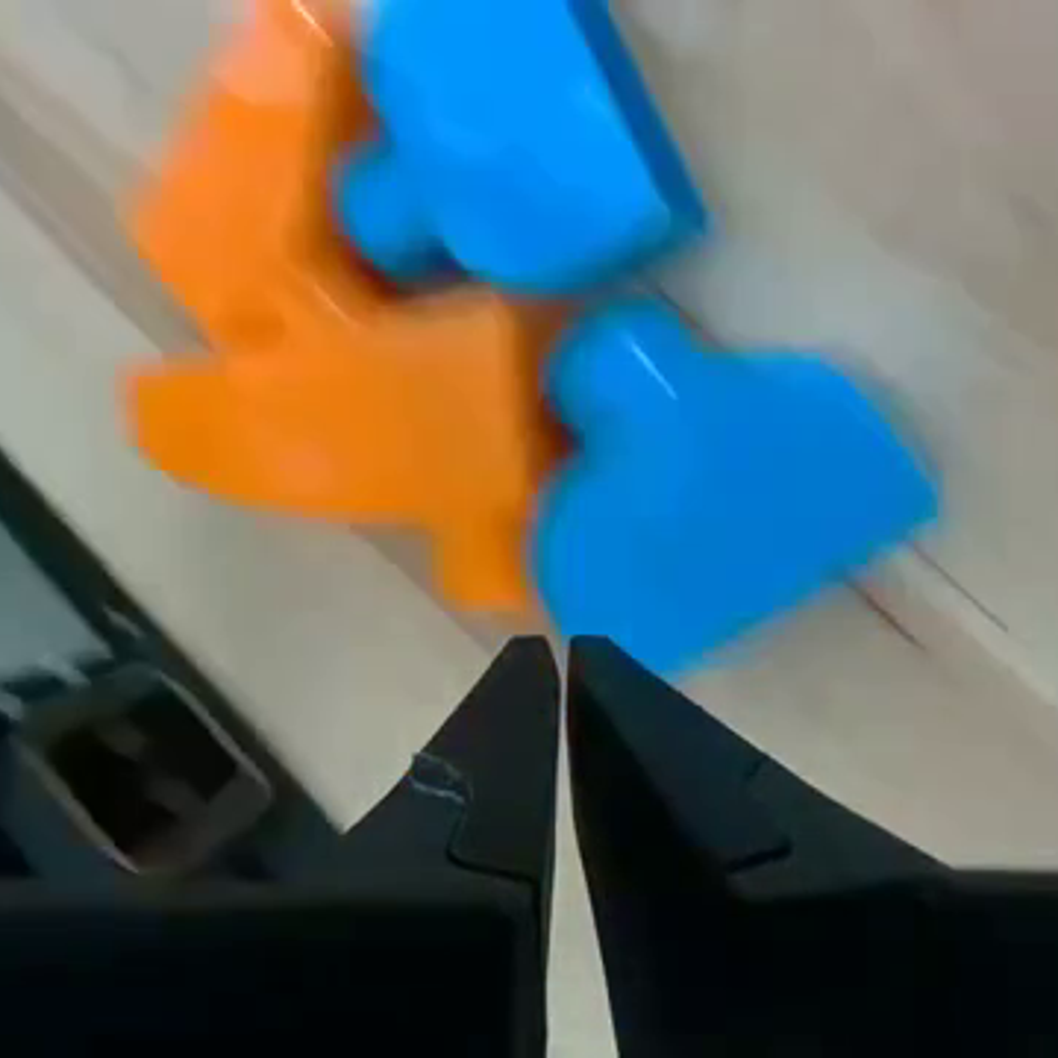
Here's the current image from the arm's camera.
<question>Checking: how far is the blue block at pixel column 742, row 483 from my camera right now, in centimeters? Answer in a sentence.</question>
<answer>The blue block at pixel column 742, row 483 lies at roughly 15.2 centimetres from the camera.</answer>
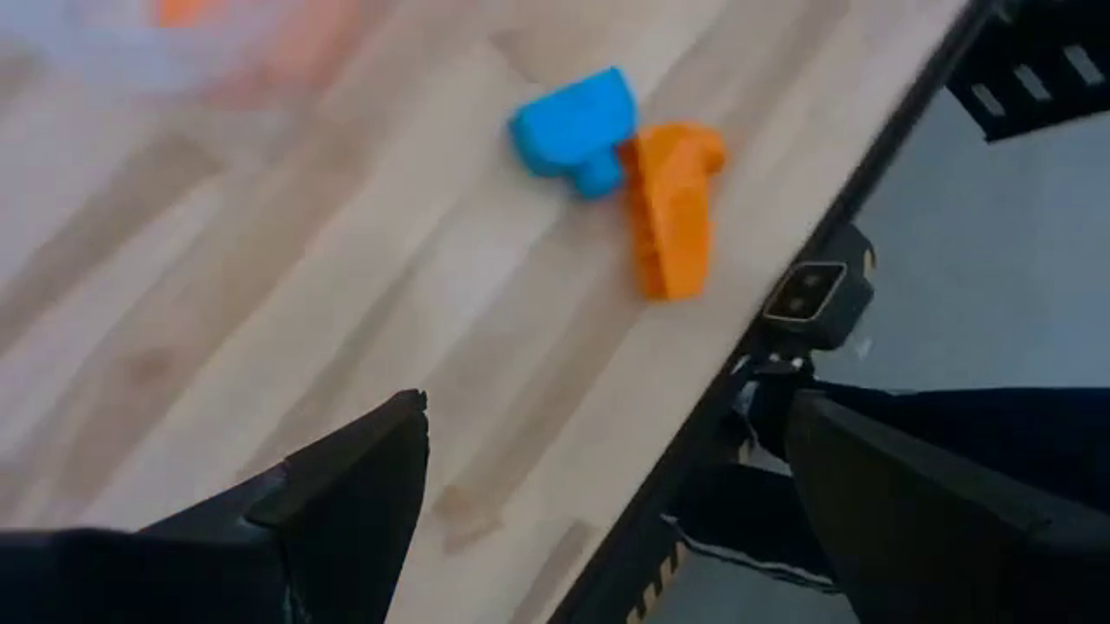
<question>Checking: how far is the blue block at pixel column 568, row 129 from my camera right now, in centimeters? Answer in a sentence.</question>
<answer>The blue block at pixel column 568, row 129 lies at roughly 28.9 centimetres from the camera.</answer>
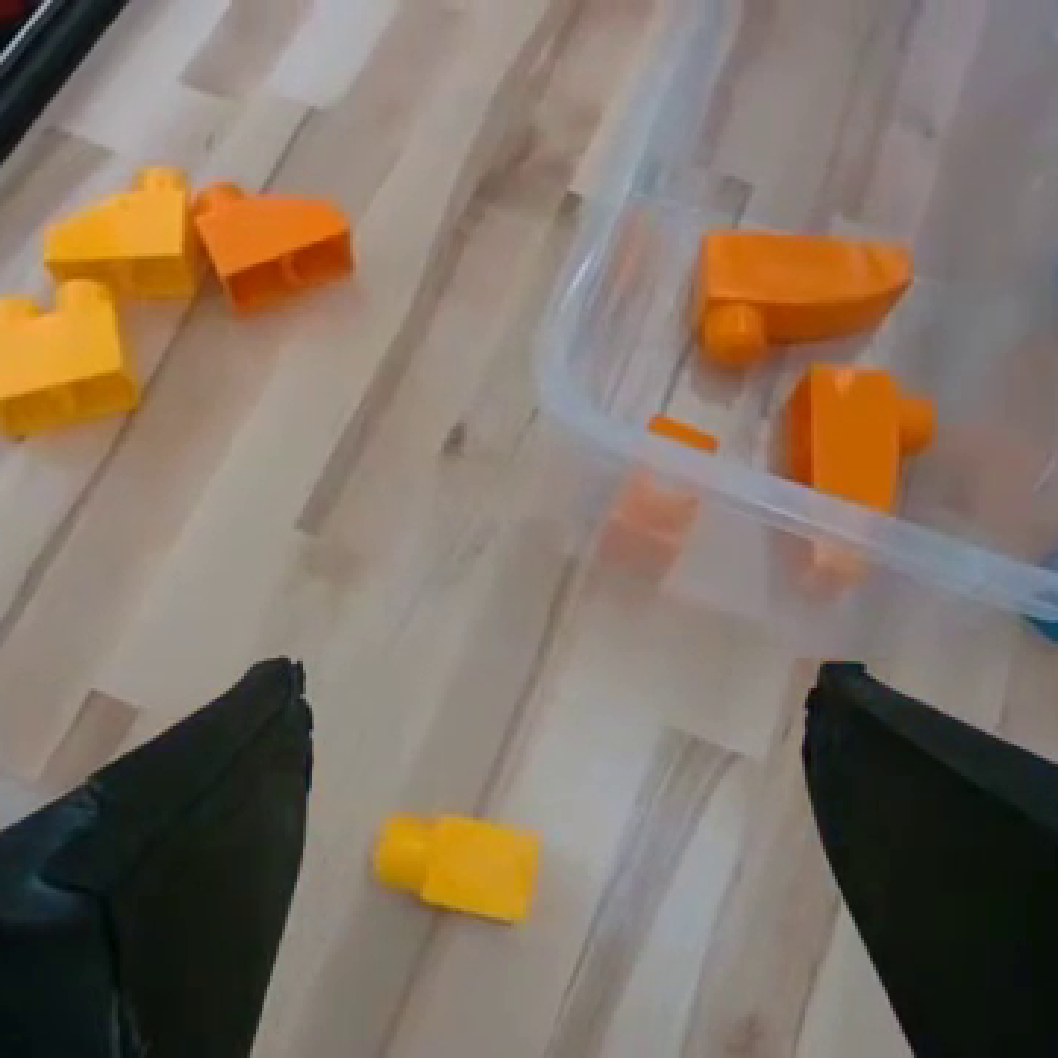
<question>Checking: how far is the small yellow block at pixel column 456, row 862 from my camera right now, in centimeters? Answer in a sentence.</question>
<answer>The small yellow block at pixel column 456, row 862 lies at roughly 33.9 centimetres from the camera.</answer>
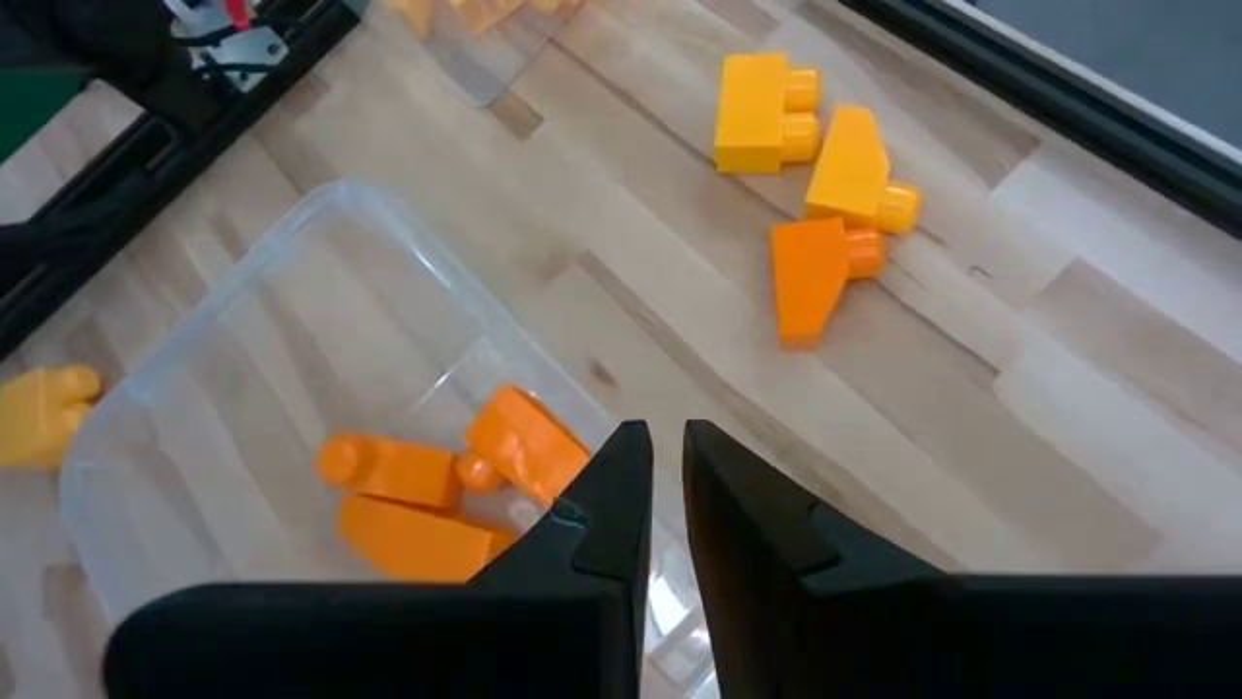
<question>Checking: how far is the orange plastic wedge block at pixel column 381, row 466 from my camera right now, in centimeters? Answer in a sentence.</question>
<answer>The orange plastic wedge block at pixel column 381, row 466 lies at roughly 34.8 centimetres from the camera.</answer>
